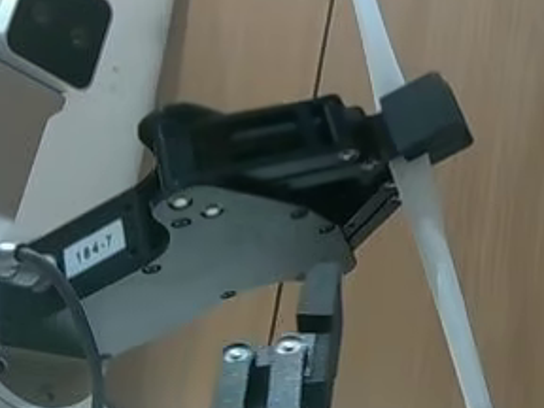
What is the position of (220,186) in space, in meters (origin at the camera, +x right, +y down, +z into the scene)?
(-0.015, -0.006, 0.234)

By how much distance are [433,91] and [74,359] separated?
0.159 meters

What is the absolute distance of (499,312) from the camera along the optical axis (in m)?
0.444

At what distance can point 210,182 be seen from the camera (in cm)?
23.2

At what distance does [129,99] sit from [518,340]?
0.645 meters

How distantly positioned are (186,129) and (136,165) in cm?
74.1

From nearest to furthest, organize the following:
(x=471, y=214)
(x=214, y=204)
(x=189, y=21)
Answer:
1. (x=214, y=204)
2. (x=471, y=214)
3. (x=189, y=21)

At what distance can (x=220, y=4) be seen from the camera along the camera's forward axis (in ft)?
2.790

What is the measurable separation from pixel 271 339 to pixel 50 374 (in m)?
0.396

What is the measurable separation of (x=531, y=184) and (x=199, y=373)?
436 millimetres

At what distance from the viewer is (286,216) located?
254 millimetres

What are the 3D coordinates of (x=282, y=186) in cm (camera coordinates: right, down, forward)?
(0.4, -0.6, 24.4)

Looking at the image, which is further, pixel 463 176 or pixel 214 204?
pixel 463 176

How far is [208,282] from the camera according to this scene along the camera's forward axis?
272 millimetres

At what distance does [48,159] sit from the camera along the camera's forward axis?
90.7cm

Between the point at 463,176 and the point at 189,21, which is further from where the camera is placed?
the point at 189,21

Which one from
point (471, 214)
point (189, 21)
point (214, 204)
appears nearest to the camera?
point (214, 204)

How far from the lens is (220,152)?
23.5 cm

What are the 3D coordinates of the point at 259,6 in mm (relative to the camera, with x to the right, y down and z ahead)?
(-13, -204, 768)

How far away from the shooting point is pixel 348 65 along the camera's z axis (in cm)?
61.5

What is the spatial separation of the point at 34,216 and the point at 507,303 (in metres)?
0.621

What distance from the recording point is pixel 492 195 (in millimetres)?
460
